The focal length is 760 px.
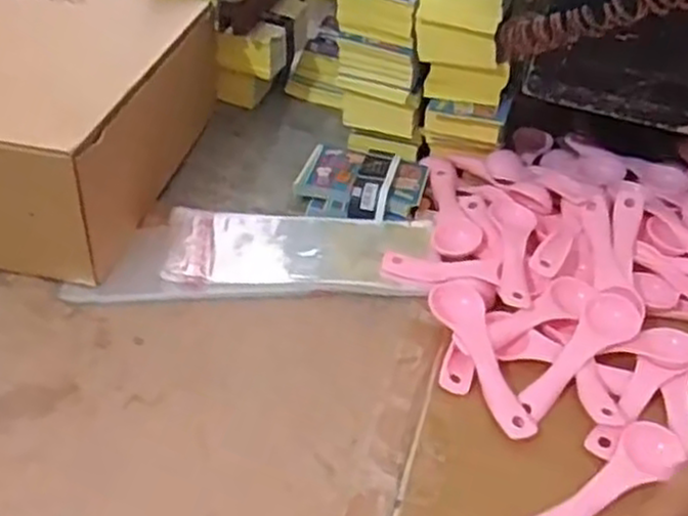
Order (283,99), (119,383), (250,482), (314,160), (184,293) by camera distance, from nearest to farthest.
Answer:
1. (250,482)
2. (119,383)
3. (184,293)
4. (314,160)
5. (283,99)

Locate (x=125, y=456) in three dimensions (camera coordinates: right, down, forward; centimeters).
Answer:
(-11.8, 10.7, 41.3)

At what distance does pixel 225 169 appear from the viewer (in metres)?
0.618

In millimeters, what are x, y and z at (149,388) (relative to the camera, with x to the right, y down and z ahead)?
(-113, 76, 447)

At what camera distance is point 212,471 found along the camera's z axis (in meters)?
0.410

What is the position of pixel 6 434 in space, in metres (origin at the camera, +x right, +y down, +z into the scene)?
(-0.185, 0.097, 0.422)

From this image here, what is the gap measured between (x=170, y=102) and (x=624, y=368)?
372 millimetres

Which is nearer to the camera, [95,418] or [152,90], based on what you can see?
[95,418]

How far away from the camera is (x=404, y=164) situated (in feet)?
2.035

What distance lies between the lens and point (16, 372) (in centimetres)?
44.9

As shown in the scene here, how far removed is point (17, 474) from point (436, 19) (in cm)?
40.4

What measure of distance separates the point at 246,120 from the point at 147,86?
17.1 cm

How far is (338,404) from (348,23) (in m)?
0.297

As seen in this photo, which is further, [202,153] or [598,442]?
[202,153]

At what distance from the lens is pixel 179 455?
41.5 centimetres

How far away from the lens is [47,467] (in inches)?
16.02

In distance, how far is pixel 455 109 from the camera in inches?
23.82

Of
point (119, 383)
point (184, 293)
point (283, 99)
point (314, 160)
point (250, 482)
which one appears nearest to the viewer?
point (250, 482)

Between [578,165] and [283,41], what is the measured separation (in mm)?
275

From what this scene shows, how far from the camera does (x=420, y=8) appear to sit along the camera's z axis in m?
0.553

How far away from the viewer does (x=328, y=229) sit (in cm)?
57.2

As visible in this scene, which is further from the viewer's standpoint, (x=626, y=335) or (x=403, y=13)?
(x=403, y=13)

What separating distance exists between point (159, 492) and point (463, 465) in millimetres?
165
